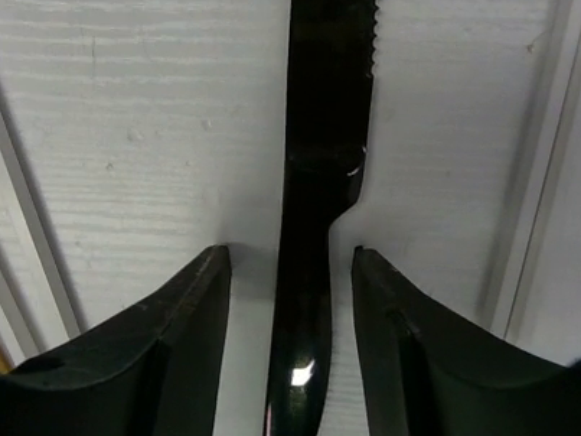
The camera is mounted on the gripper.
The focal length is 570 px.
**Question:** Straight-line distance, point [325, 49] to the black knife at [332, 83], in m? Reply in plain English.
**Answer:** A straight line from point [325, 49] to the black knife at [332, 83] would be 0.008 metres long.

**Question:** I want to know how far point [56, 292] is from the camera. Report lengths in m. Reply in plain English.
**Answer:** By my estimate, point [56, 292] is 0.155 metres from the camera.

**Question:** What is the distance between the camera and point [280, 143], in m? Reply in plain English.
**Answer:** The depth of point [280, 143] is 0.138 metres.

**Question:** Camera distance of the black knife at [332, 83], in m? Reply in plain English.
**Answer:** The distance between the lens and the black knife at [332, 83] is 0.129 metres.

